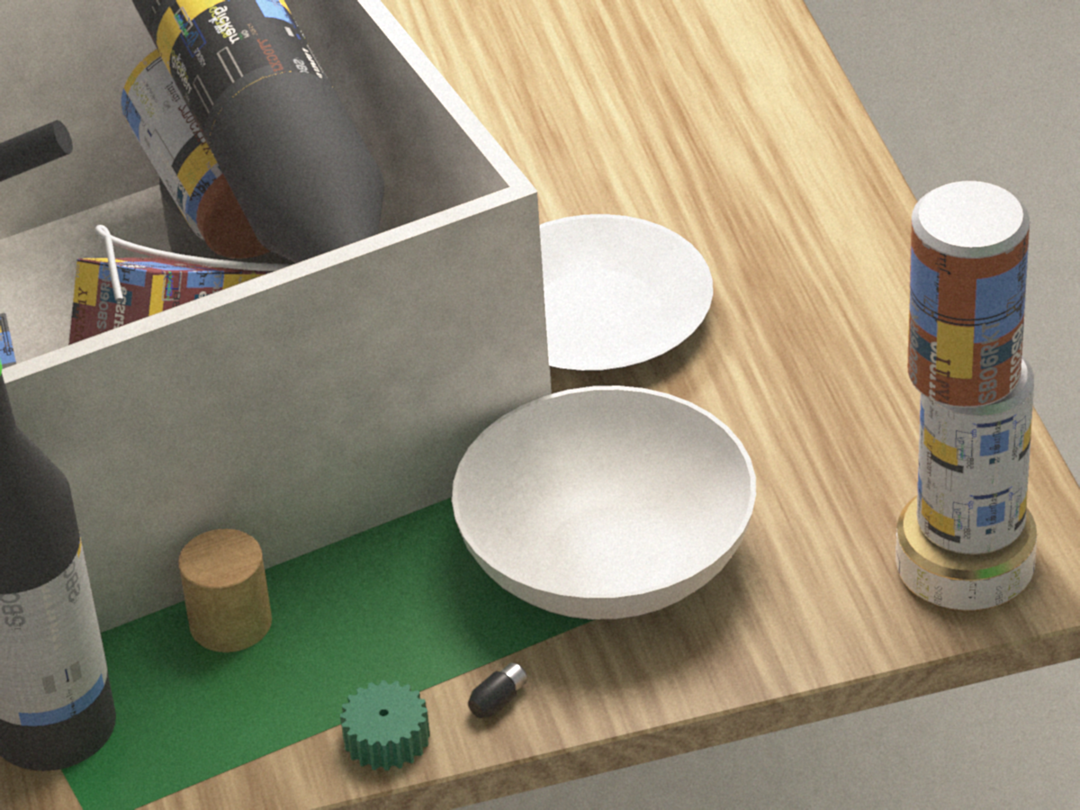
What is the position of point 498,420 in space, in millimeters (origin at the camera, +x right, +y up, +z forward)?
(-26, -10, 2129)

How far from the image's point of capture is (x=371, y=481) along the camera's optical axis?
2.121 meters

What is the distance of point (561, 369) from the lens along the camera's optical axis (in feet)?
7.373

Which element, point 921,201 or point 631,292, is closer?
point 921,201

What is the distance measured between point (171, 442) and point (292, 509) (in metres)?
0.114

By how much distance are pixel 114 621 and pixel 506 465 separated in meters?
0.263

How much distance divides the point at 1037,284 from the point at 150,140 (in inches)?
63.14

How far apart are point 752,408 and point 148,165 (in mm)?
485

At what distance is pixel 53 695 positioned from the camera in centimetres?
196.8

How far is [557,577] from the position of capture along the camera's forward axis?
2.099m

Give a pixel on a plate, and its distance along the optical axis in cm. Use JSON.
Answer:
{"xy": [618, 290], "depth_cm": 229.7}

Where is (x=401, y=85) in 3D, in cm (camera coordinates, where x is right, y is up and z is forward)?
(-8.8, 20.4, 216.8)

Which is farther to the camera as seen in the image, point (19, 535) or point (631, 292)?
point (631, 292)

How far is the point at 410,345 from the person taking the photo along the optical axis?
6.775 ft

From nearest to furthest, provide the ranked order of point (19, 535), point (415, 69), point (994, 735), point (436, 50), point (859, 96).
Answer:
point (19, 535) → point (415, 69) → point (436, 50) → point (994, 735) → point (859, 96)

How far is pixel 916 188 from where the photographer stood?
379.1 centimetres

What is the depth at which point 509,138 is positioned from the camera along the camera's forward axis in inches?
95.75

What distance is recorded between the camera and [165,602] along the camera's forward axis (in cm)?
210.1
